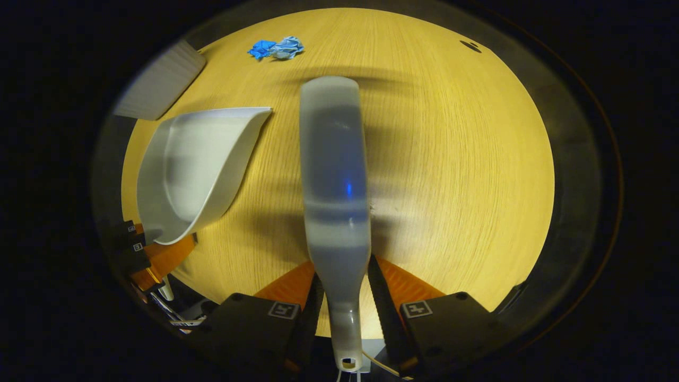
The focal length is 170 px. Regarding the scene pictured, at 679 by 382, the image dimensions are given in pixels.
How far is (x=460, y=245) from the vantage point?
0.133 meters

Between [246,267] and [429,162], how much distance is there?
219 mm

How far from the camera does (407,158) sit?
0.435ft

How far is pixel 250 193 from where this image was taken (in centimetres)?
14.5

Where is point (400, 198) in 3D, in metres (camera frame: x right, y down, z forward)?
(0.049, 0.003, 0.134)

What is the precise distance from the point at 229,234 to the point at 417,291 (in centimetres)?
18.0

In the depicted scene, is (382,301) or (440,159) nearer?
(382,301)

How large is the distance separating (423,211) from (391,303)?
0.093 m

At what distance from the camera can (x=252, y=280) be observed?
151 mm

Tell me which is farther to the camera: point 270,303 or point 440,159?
point 440,159

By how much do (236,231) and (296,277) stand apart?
0.313 feet

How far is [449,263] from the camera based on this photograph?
5.26 inches

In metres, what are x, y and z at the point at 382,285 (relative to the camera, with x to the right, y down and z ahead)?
(0.025, 0.062, 0.087)

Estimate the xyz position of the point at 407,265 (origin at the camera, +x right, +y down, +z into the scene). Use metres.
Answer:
(0.062, 0.074, 0.137)

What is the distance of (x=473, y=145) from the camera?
0.419ft

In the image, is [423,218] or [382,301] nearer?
[382,301]

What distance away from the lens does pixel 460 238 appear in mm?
133

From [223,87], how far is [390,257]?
310 millimetres

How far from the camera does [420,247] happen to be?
13.5 cm

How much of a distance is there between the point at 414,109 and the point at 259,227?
194 mm

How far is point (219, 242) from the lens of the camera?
0.151 metres
